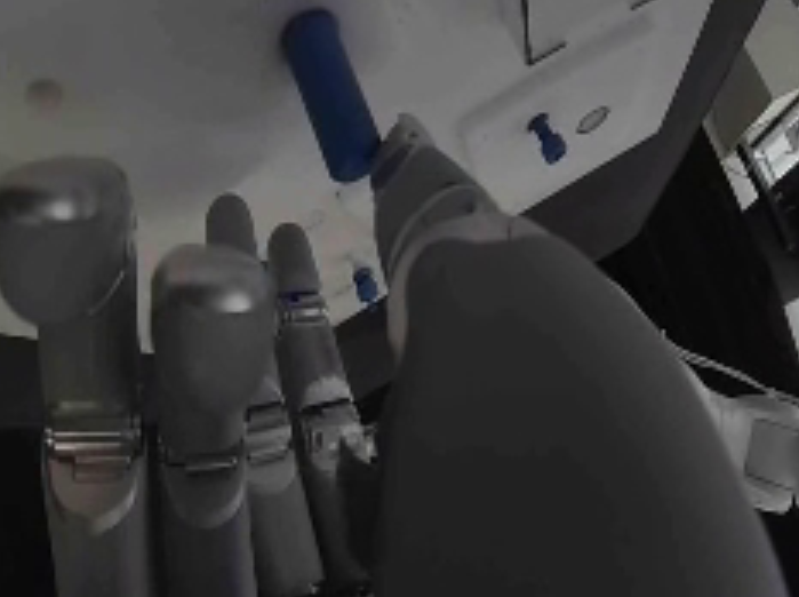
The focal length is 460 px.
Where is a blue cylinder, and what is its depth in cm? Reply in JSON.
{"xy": [348, 135], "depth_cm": 10.9}
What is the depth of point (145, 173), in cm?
13.4
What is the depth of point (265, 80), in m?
0.127
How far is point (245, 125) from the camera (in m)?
0.138
